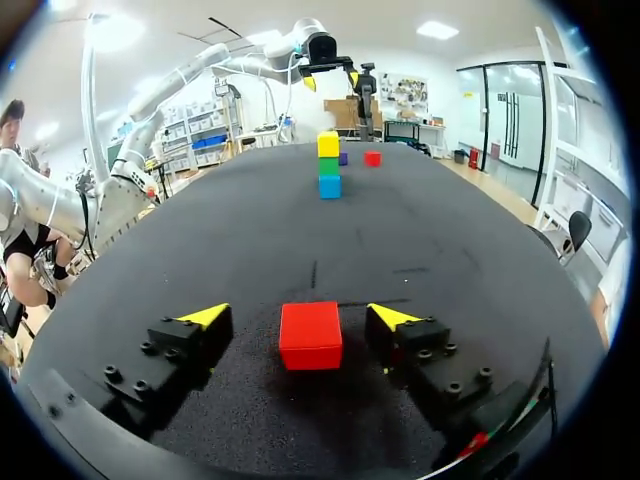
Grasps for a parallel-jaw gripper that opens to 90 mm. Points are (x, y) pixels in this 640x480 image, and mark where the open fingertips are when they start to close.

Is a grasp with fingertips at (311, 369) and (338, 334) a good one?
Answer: No

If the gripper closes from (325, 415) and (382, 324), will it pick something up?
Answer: No

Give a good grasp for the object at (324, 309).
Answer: [[268, 345], [357, 341]]

